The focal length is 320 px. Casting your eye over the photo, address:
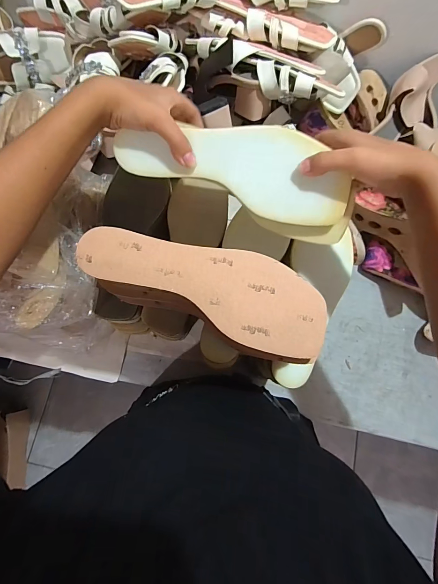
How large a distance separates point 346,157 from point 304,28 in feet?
1.238

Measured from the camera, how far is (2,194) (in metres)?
0.255

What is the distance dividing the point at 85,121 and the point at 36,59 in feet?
1.676

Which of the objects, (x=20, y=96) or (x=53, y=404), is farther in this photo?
(x=53, y=404)

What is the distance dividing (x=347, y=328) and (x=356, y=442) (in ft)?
2.997

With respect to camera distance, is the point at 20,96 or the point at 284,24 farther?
the point at 284,24

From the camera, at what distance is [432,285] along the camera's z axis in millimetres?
304

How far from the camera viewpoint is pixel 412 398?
578 mm

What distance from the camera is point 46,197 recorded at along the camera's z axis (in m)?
0.291

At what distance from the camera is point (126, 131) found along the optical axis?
0.320m

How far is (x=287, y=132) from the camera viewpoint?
30.6cm

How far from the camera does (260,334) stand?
0.293m

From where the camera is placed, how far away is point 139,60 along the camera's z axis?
1.915 ft

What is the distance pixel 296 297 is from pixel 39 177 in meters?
0.255

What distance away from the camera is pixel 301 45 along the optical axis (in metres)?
0.507

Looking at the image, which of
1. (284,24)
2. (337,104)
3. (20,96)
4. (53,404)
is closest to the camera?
(20,96)

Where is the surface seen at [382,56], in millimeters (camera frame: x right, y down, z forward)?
(320, -461, 641)

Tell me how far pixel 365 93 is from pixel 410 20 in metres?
0.118

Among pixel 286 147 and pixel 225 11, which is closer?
pixel 286 147

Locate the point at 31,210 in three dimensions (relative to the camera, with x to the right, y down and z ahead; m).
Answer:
(-0.168, -0.073, 0.279)

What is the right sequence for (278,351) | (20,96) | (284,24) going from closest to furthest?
(278,351), (20,96), (284,24)

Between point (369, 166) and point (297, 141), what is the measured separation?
6.9 cm

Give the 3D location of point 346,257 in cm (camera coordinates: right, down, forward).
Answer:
(17.4, -4.7, 44.6)
